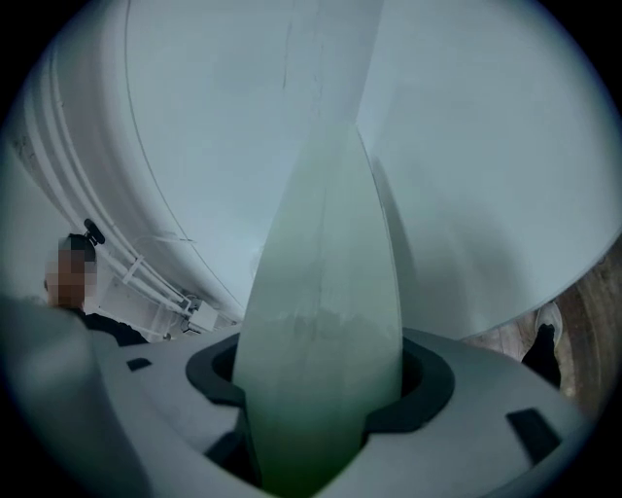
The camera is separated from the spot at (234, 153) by 26.6 inches.
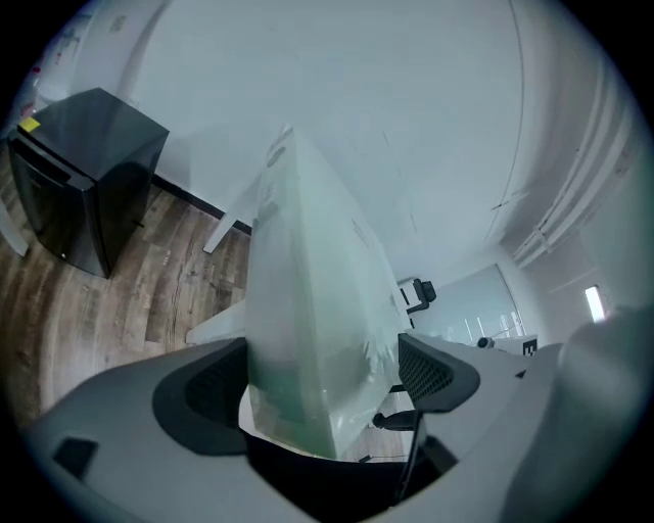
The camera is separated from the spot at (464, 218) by 44.5 inches.
